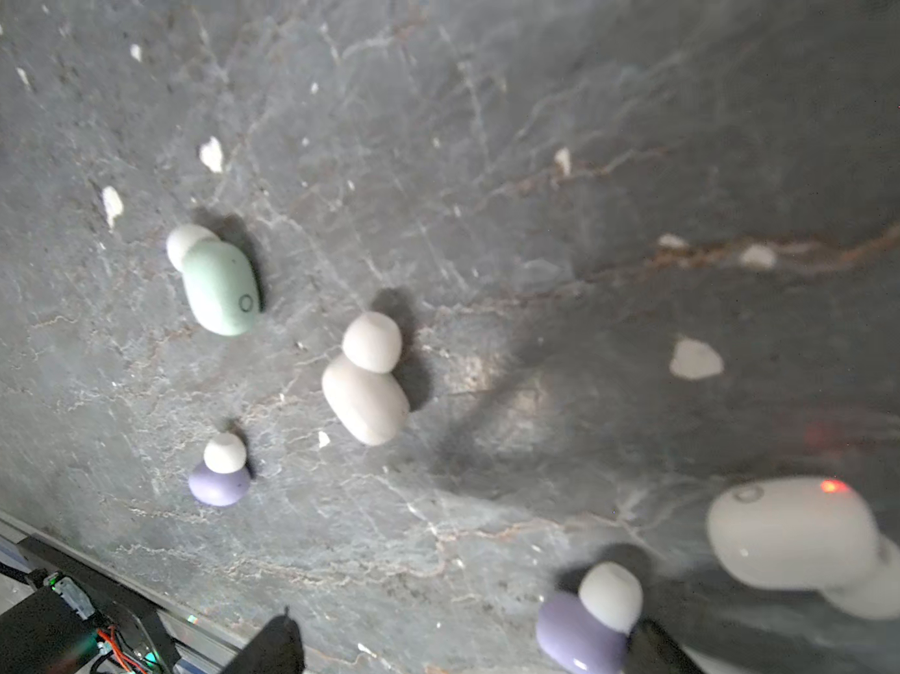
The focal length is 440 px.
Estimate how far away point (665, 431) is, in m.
0.080
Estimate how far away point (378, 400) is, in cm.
9.4
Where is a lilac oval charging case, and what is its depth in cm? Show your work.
Location: (589, 647)
Edge pixels: (561, 665), (597, 620)
Span in pixels = √((597 − 561)² + (665 − 620)²) = 58 px
Real span ≈ 1.3 cm
Depth = focal length × real span / span in pixels = 440 × 1.3 / 58 = 9.9 cm
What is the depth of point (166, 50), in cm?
9.7
